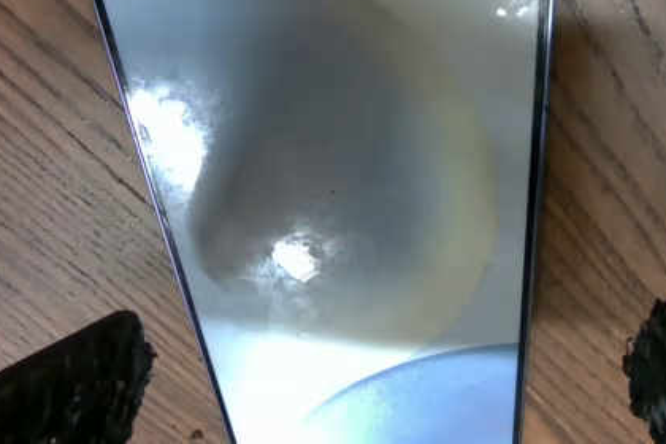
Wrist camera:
Side of the phone near 322,0 with respect to the end effector: left or right?
left
The phone near 322,0 is how far from the camera in meters? A rough figure will do. Just the number.
0.08
In the gripper's frame of reference, is the phone near 322,0 up or down from the jaws' axis, and how much in meters? A rough figure will do.
0.06 up
